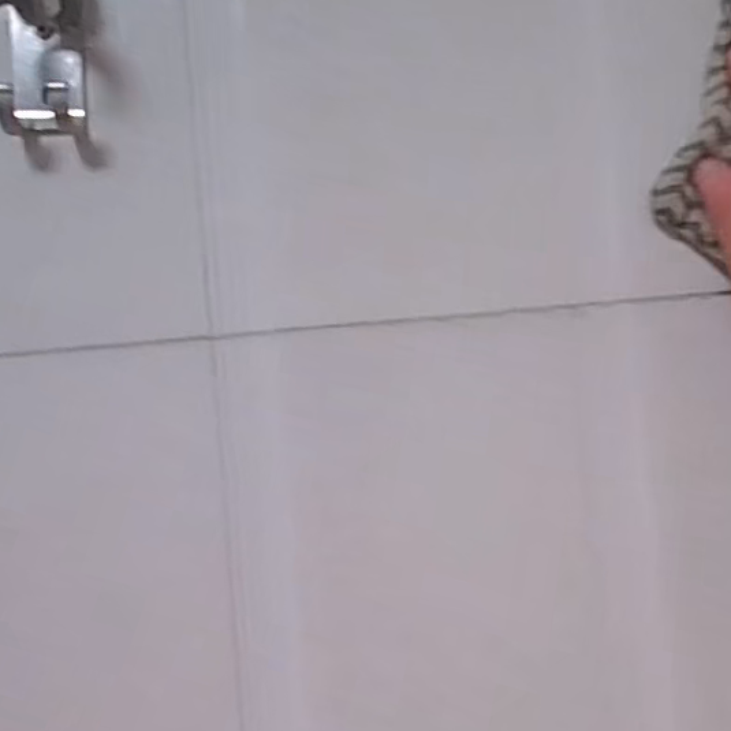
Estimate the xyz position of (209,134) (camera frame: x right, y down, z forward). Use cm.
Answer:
(-6.7, -9.9, 33.3)

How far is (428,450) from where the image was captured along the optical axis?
0.343 metres

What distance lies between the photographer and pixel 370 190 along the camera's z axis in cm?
34.5

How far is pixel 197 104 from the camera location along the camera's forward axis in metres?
0.332

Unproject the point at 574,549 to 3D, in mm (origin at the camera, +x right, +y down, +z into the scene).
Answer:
(89, 78, 339)

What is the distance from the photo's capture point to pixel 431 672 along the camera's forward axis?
1.112ft

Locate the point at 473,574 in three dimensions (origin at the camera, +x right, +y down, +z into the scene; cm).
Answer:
(4.6, 9.0, 34.3)

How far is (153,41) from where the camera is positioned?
328 millimetres

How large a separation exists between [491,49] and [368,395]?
6.33 inches

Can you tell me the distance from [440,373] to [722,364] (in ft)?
0.384

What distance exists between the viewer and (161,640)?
382 mm

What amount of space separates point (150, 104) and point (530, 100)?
16.4 cm

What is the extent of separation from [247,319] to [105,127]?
102mm

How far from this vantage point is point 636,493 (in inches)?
13.21

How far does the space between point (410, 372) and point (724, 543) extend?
0.150 meters

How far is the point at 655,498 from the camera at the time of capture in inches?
13.19

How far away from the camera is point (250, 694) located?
32.6 cm

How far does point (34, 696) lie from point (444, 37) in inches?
13.63
